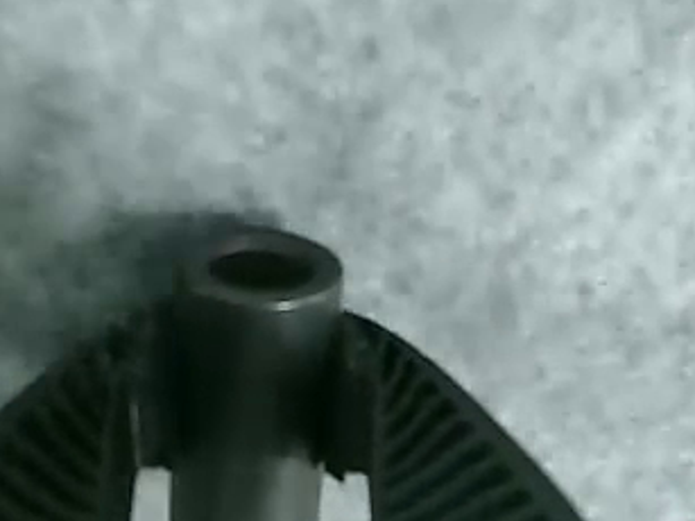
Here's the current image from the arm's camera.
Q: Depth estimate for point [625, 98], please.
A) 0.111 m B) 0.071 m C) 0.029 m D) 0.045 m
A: A)
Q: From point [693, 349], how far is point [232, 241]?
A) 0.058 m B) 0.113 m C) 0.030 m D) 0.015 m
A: A)
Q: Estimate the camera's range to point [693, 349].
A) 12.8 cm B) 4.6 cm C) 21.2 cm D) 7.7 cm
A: A)
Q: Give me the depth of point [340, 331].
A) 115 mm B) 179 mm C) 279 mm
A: A)
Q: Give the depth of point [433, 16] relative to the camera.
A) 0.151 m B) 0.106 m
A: B)
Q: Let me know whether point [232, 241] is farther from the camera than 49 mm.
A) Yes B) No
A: A)
